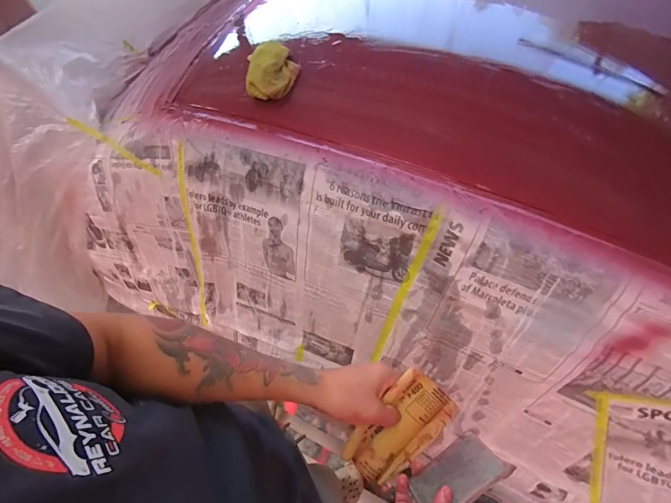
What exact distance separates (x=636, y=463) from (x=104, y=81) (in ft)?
5.226

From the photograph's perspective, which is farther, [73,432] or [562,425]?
[562,425]

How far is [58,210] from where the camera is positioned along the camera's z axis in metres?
1.059

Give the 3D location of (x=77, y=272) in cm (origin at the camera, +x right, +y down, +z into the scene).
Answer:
(-86.7, 7.0, 116.1)

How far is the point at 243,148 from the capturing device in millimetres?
713

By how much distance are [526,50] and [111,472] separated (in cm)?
260.8

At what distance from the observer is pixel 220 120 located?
746 millimetres

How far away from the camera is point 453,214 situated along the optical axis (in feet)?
1.968

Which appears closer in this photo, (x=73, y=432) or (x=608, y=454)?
(x=73, y=432)

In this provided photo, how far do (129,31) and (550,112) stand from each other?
168.2 cm

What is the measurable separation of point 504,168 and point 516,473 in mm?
1314

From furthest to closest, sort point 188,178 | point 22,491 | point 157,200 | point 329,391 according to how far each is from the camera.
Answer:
point 157,200, point 188,178, point 329,391, point 22,491

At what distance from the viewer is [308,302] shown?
81.8cm

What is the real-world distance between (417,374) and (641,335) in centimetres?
41.9

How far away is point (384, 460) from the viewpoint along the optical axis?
16.59 inches

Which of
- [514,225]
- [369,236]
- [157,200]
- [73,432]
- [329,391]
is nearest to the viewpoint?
[73,432]

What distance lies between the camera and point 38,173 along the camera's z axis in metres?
0.953

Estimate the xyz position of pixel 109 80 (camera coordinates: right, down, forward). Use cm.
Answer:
(-66.1, -50.2, 101.4)

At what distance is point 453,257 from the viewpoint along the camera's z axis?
614 mm

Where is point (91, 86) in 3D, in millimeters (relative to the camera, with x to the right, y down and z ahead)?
(-669, -452, 948)

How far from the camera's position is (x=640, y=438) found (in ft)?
2.120

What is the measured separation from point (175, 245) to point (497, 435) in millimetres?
908
